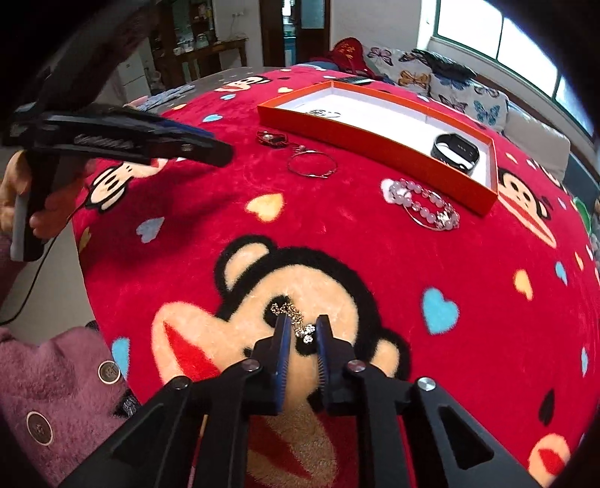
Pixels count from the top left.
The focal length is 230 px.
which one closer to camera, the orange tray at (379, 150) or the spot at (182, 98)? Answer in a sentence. The nearer to the camera, of the orange tray at (379, 150) and the spot at (182, 98), is the orange tray at (379, 150).
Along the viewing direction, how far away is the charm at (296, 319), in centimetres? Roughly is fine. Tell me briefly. The depth of the charm at (296, 319) is 13 centimetres.
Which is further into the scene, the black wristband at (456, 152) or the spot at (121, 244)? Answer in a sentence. Seen from the camera, of the black wristband at (456, 152) and the spot at (121, 244) the further one is the black wristband at (456, 152).
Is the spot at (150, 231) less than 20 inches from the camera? Yep.
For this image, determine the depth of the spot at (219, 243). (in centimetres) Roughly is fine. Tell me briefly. The depth of the spot at (219, 243) is 16 centimetres.
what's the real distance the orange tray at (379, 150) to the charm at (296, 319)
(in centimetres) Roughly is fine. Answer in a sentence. Measured point to point, the orange tray at (379, 150) and the charm at (296, 319) are 18 centimetres apart.
